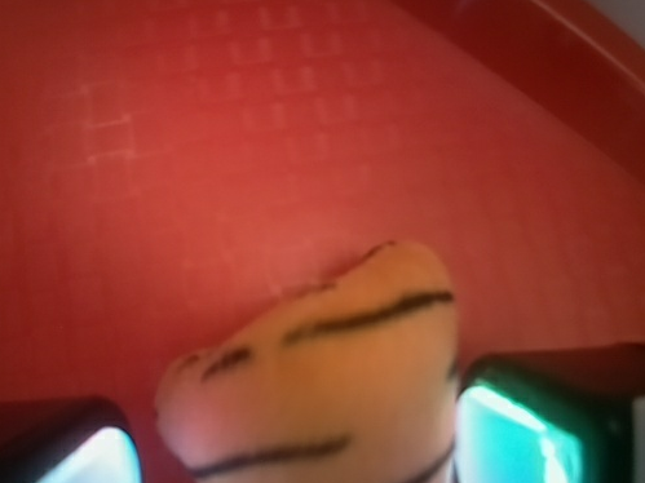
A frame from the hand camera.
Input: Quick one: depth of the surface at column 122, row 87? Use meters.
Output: 0.097 meters
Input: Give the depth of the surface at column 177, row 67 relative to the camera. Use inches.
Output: 3.9 inches
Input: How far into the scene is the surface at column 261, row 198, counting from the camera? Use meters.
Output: 0.095 meters
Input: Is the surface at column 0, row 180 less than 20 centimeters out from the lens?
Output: yes
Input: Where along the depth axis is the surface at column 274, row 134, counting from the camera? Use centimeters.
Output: 9.8 centimeters
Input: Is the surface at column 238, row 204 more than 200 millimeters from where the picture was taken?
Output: no
